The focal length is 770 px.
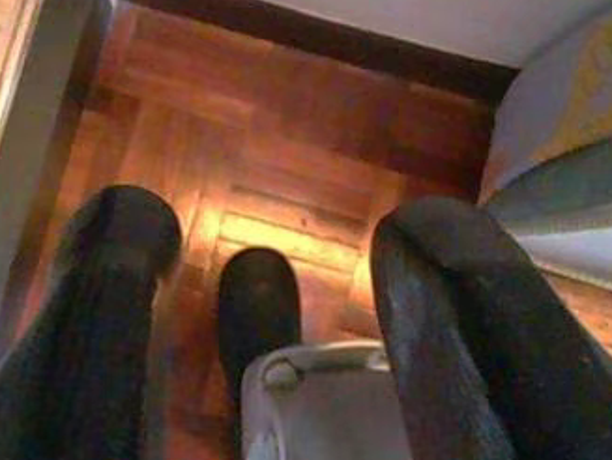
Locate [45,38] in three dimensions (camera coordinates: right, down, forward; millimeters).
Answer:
(-197, -145, 554)

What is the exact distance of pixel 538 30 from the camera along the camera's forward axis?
1.743 feet

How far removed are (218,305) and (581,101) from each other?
33.8 centimetres

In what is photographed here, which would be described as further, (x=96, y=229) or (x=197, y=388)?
(x=197, y=388)

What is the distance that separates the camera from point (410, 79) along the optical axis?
684 millimetres

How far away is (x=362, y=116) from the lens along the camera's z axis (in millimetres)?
680

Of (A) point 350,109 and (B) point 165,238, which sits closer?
(B) point 165,238

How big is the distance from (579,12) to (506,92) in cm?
19.0

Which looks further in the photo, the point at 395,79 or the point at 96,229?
the point at 395,79

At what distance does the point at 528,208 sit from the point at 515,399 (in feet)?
1.602

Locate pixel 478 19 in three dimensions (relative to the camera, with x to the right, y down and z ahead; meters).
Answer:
(0.120, -0.149, 0.544)

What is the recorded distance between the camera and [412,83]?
2.250ft

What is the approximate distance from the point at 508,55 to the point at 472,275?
56.2cm

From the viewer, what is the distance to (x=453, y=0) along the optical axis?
1.700 feet

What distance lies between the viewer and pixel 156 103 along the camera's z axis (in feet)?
2.154

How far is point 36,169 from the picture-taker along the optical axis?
1.808 ft

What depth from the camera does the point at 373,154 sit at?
681 millimetres

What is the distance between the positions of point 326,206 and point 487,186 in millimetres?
136

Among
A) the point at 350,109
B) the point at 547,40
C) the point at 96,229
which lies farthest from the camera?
the point at 350,109

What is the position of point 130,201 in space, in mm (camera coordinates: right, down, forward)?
(-23, -4, 97)

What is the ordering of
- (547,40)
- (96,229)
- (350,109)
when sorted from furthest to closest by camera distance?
(350,109) → (547,40) → (96,229)

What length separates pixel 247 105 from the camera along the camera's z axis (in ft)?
2.194

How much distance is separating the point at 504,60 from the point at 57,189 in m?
0.383
